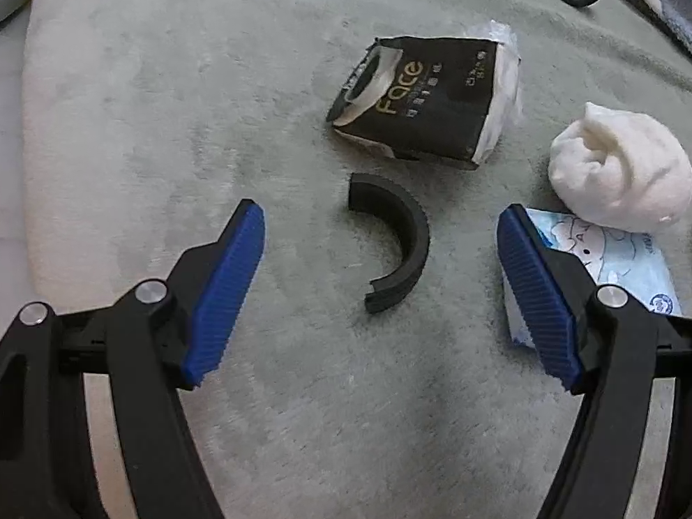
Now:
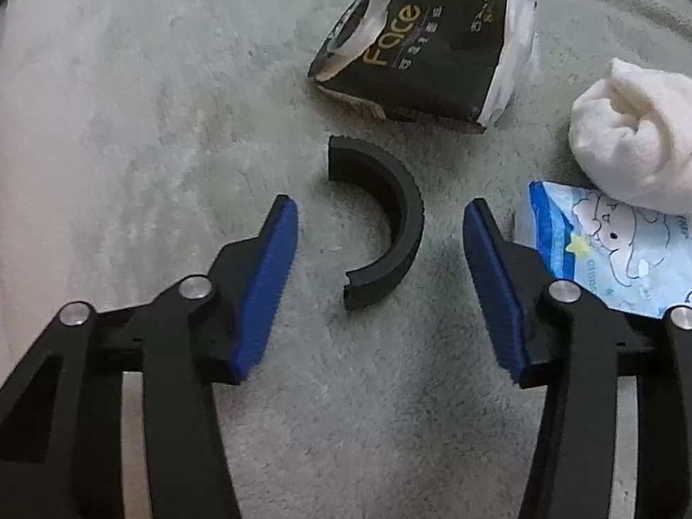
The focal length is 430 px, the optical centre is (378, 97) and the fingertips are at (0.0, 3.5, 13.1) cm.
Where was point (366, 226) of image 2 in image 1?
[381, 246]
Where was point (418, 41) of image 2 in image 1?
[421, 93]
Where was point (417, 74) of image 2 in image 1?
[422, 122]
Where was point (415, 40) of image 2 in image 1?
[419, 92]
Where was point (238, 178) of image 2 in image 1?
[271, 208]
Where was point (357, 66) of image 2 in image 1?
[370, 114]
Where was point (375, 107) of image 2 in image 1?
[386, 148]
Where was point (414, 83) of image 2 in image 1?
[419, 129]
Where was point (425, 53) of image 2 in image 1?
[428, 104]
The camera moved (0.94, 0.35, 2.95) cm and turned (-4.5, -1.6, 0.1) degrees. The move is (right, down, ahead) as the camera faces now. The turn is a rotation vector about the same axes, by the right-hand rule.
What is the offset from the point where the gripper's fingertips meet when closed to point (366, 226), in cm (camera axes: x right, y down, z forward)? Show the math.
Same point in image 1: (381, 246)
Lens distortion: small
With the camera's turn undone = (381, 246) rotated by (4.5, 1.6, -0.1) degrees = (393, 209)
Parallax in x = 393 - 366 = 27 px
Pixels from centre = 393 - 378 = 15 px
Depth = (focal length · move right - pixels from centre · move ahead) / parallax = (430 · 0.94 - 15 · 2.95) / 27 = (404.2 - 44.25) / 27 = 359.95 / 27 = 13.3 cm
Right of the camera = (x - centre x) · depth / focal length = (366 - 378) · 13.3 / 430 = -0.4 cm
Down from the camera = (y - centre y) · depth / focal length = (226 - 97) · 13.3 / 430 = 4.0 cm
Offset = (right, down, depth) - fingertips = (-0.4, 4.0, 13.3) - (0.0, 3.5, 13.1) = (-0.4, 0.5, 0.2) cm
Between the fingers? yes
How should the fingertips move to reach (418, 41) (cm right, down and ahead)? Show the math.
Same point in image 1: (421, 93)
Lens distortion: small
With the camera's turn undone = (421, 93) rotated by (4.5, 1.6, -0.1) degrees = (433, 59)
Parallax in y = 59 - 41 = 18 px
Pixels from centre = 59 - 97 = -38 px
Depth = (focal length · move down - pixels from centre · move ahead) / parallax = (430 · 0.35 - (-38) · 2.95) / 18 = (150.5 - (-112.1)) / 18 = 262.6 / 18 = 14.6 cm
Right of the camera = (x - centre x) · depth / focal length = (418 - 378) · 14.6 / 430 = 1.4 cm
Down from the camera = (y - centre y) · depth / focal length = (41 - 97) · 14.6 / 430 = -1.9 cm
Offset = (right, down, depth) - fingertips = (1.4, -1.9, 14.6) - (0.0, 3.5, 13.1) = (1.4, -5.4, 1.5) cm
Between the fingers? no
